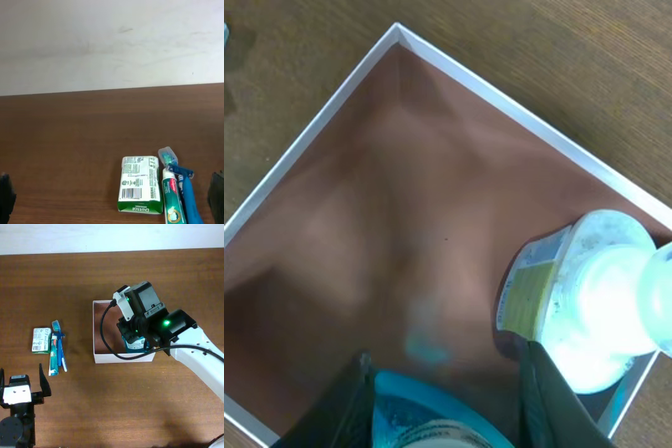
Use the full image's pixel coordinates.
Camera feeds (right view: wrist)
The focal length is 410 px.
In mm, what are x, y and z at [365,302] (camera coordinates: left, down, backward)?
(55, 51, -265)

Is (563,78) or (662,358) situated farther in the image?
(563,78)

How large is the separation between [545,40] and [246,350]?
0.997ft

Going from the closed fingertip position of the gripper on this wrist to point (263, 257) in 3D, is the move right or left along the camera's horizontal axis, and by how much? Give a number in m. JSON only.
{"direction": "left", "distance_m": 0.107}

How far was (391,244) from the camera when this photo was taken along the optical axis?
0.273 metres

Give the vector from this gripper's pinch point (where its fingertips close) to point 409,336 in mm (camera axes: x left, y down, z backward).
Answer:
(21, 39, -169)

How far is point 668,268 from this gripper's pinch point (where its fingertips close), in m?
0.076

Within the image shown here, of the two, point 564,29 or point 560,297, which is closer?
point 560,297

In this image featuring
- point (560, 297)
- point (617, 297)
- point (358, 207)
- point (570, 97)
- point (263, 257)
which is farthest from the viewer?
point (570, 97)

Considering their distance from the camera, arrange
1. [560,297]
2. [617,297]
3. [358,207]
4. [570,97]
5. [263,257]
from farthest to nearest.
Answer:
[570,97], [358,207], [263,257], [560,297], [617,297]

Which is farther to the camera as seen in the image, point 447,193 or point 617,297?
point 447,193

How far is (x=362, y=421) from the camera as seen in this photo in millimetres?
78

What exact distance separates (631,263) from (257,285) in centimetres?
21.6

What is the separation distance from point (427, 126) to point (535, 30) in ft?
0.387

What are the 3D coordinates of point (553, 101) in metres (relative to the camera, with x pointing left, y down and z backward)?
(-0.078, -0.091, -0.304)

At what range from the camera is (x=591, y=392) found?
17.5cm

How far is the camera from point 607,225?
7.25 inches

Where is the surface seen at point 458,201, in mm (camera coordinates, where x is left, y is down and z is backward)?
(-7, -16, -282)

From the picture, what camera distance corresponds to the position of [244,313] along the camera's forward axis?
250mm

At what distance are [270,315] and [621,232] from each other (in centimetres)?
21.2

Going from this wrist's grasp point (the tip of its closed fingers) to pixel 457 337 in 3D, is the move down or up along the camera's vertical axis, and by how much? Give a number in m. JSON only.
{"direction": "down", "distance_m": 0.040}

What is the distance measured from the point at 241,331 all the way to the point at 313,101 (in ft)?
0.538

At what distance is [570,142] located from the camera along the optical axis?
0.198 m

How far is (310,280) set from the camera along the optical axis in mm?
262

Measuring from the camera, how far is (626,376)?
18.8 cm

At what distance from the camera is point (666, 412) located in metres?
0.274
